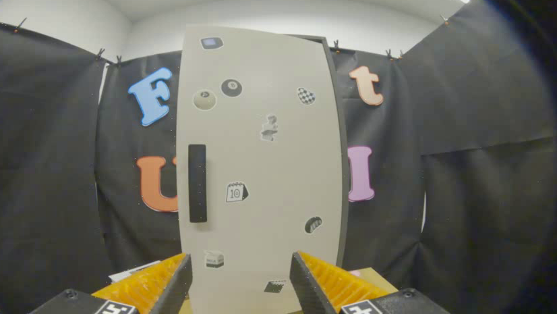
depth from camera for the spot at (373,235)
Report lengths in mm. ~1034 mm.
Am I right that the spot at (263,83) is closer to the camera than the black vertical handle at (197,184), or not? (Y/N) N.
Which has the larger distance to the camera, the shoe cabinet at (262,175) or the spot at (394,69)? The spot at (394,69).
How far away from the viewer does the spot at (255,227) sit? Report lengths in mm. ~377 mm.
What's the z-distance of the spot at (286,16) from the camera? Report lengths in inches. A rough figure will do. ~59 in.
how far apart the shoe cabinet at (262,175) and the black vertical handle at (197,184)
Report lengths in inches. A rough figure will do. ~5 in.
